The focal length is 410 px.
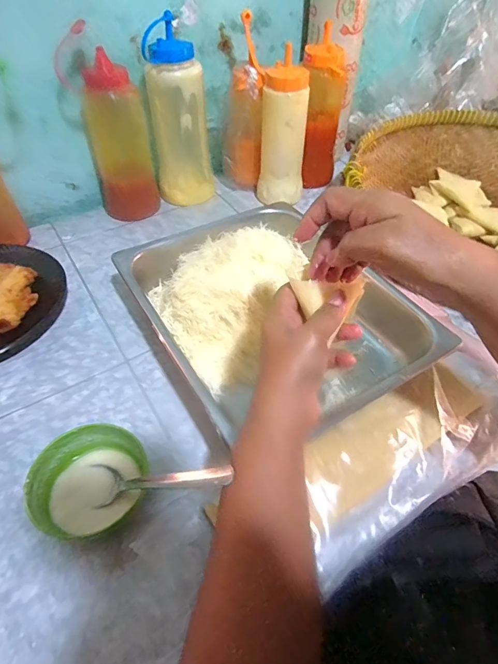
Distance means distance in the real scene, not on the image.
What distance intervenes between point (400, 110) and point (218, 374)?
0.698 metres

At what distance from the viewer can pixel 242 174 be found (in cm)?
69.6

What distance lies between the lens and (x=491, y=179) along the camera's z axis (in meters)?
0.714

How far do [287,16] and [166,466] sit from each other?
2.336 ft

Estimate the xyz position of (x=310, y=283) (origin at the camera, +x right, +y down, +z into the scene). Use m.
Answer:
(0.050, -0.039, 0.335)

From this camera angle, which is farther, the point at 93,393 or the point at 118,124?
the point at 118,124

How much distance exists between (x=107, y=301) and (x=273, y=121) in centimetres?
35.5

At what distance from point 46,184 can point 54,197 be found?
24 millimetres

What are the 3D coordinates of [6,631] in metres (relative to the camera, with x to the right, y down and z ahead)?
(-0.177, 0.219, 0.301)

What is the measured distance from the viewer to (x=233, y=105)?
2.150 ft

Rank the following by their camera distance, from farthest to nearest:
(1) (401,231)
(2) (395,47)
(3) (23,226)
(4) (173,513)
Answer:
(2) (395,47) > (3) (23,226) > (4) (173,513) > (1) (401,231)

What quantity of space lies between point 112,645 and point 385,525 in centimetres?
22.7

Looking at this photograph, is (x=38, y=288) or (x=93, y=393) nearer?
(x=93, y=393)

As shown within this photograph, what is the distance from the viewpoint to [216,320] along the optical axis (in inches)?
18.22

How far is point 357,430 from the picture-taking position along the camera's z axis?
38.8 cm

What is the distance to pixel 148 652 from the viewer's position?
29.1cm

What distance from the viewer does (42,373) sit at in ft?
1.487

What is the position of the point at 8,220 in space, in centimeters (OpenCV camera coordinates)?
(-34.7, -16.1, 59.2)

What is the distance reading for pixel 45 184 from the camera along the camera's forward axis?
628 millimetres

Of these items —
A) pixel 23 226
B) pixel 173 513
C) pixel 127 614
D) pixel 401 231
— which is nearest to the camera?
pixel 401 231

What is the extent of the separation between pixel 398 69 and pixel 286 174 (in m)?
0.370

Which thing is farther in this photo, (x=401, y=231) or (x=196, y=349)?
(x=196, y=349)

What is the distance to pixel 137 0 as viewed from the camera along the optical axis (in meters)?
0.548
